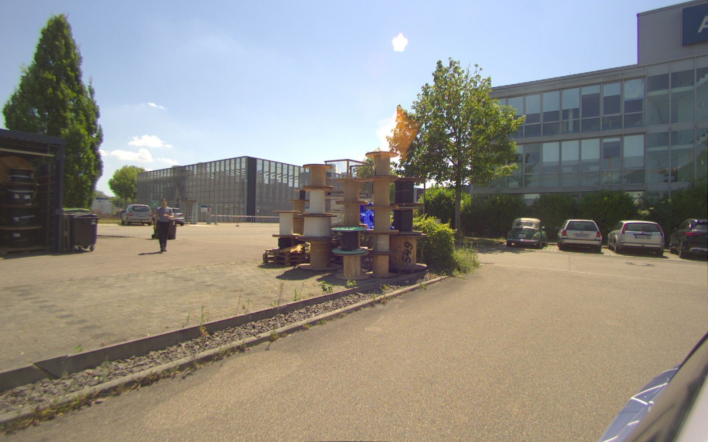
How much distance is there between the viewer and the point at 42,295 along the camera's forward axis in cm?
590

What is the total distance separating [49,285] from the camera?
262 inches

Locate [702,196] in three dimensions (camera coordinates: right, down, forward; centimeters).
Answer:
(1841, -102, 1908)

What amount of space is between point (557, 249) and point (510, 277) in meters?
9.45

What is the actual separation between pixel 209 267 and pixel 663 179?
30644 mm

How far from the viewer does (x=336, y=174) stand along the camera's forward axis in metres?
10.1

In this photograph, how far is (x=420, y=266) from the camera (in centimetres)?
895

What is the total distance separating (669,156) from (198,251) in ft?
99.8

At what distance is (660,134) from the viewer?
25.3 meters

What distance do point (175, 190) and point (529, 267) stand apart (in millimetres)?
62450

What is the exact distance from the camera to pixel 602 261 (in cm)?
1299

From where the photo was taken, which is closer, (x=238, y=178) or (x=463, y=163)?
(x=463, y=163)

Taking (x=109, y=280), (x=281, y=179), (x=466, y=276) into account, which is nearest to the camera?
(x=109, y=280)

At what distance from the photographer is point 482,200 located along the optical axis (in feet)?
87.0

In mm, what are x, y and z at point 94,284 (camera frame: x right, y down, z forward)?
(-4796, 1225, 6903)

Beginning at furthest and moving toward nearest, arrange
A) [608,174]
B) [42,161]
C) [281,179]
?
[281,179]
[608,174]
[42,161]

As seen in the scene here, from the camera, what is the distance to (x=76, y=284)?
6824mm

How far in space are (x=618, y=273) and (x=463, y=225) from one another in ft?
50.2

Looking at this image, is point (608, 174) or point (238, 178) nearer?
point (608, 174)

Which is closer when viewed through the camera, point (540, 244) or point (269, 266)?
point (269, 266)

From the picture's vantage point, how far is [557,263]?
39.7 ft

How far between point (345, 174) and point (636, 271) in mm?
9046

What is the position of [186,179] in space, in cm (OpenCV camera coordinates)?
(-2682, -591, 6030)
